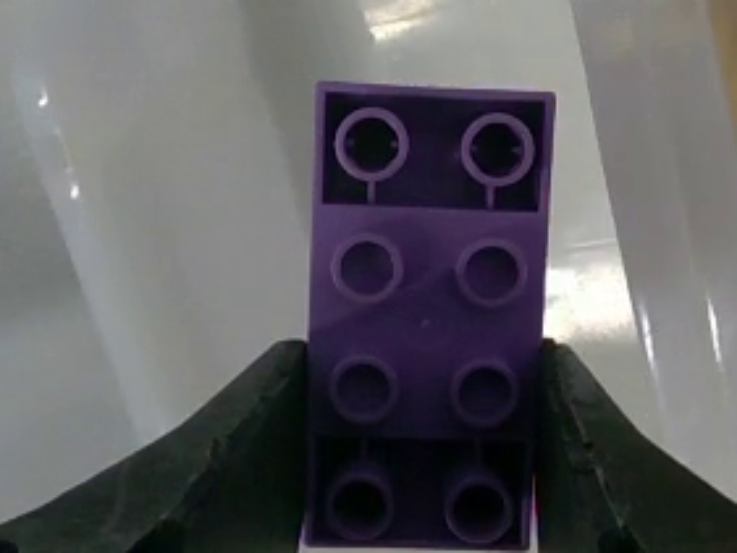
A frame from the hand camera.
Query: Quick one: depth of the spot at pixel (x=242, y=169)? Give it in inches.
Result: ~10.0in
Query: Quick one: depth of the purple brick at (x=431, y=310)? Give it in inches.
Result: ~5.6in
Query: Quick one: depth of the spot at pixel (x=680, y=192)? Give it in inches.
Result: ~6.4in
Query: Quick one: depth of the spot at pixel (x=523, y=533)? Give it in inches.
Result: ~5.6in
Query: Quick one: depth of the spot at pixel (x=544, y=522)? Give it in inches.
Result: ~5.0in
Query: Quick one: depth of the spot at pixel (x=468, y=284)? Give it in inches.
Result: ~5.5in
